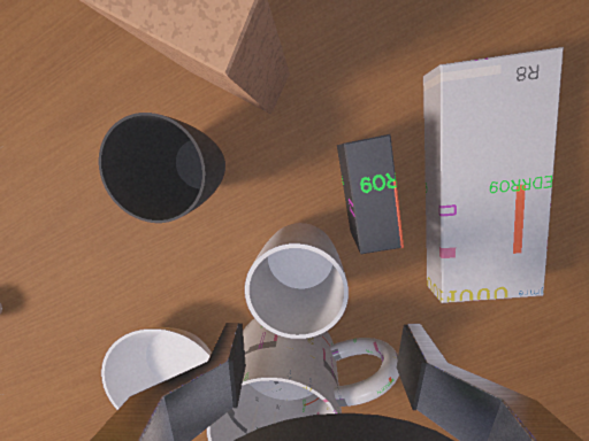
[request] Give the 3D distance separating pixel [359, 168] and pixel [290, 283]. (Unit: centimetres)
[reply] 9.6
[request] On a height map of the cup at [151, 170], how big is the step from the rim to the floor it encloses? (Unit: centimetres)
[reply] 5.6
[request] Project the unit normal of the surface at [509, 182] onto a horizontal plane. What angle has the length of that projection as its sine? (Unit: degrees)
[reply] 0
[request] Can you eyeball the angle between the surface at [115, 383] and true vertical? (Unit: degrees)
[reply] 28
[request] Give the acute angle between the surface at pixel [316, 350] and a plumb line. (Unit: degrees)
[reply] 0
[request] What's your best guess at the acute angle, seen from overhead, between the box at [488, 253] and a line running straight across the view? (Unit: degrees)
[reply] 83
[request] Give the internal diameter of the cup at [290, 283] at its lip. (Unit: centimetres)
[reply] 4.8
